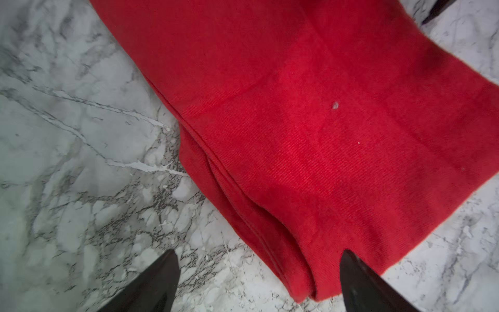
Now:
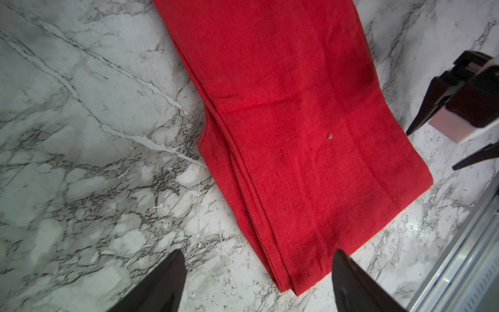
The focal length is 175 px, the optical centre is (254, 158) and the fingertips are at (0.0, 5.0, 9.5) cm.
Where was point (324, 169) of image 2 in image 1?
[335, 149]
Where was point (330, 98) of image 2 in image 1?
[324, 57]
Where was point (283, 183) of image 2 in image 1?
[280, 177]
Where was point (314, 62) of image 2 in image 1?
[289, 19]
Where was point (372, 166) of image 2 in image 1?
[413, 127]
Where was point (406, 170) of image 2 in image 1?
[479, 118]
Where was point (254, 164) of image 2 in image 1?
[235, 163]
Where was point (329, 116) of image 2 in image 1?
[328, 80]
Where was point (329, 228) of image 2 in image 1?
[364, 225]
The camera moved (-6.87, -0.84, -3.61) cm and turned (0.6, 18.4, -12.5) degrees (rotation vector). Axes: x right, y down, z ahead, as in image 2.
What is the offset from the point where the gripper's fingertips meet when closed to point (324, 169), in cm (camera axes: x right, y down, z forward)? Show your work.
In image 1: (335, 149)
Lens distortion: small
Without the rotation = (335, 149) rotated by (-0.6, -18.4, 12.5) degrees = (274, 162)
Disparity in x = 274 - 324 = -50 px
Pixels from centre = 274 - 254 = 20 px
Depth = (focal length · move right - pixels from centre · move ahead) / disparity = (175 · (-6.87) - 20 · (-3.61)) / (-50) = (-1202.25 - (-72.2)) / (-50) = -1130.05 / (-50) = 22.6 cm
Right of the camera ≈ 9.0 cm
Down from the camera ≈ 1.2 cm
From the fingertips = (right, down, depth) - fingertips = (9.0, 1.2, 22.6) - (0.0, 5.0, 9.5) = (9.0, -3.8, 13.1) cm
Between the fingers? no
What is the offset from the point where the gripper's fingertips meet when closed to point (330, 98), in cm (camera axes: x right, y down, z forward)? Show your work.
In image 1: (324, 57)
Lens distortion: small
Without the rotation = (324, 57) rotated by (-0.6, -18.4, 12.5) degrees = (282, 78)
Disparity in x = 282 - 330 = -48 px
Pixels from centre = 282 - 254 = 28 px
Depth = (focal length · move right - pixels from centre · move ahead) / disparity = (175 · (-6.87) - 28 · (-3.61)) / (-48) = (-1202.25 - (-101.08)) / (-48) = -1101.17 / (-48) = 22.9 cm
Right of the camera ≈ 9.9 cm
Down from the camera ≈ -7.4 cm
From the fingertips = (right, down, depth) - fingertips = (9.9, -7.4, 22.9) - (0.0, 5.0, 9.5) = (9.9, -12.4, 13.4) cm
Between the fingers? no
